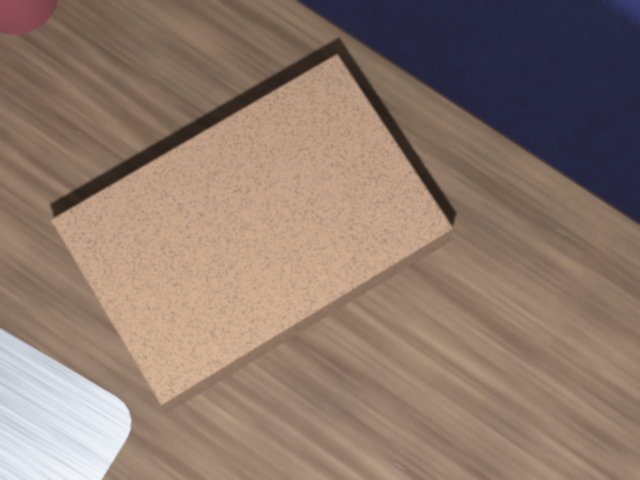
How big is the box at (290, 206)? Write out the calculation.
True size ≈ 17.3 cm
Endpoints: (108, 316), (396, 143)
Apparent size = √((396 - 108)² + (316 - 143)²) = 336 px
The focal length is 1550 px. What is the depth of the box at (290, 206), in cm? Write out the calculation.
Depth = focal length · true size / apparent size = 1550 · 17.3 / 336 = 79.8 cm
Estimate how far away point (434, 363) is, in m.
0.81
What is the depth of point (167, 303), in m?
0.78
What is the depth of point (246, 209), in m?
0.80
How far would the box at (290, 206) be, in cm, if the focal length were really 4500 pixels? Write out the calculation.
Depth = focal length · true size / apparent size = 4500 · 17.3 / 336 = 231.7 cm
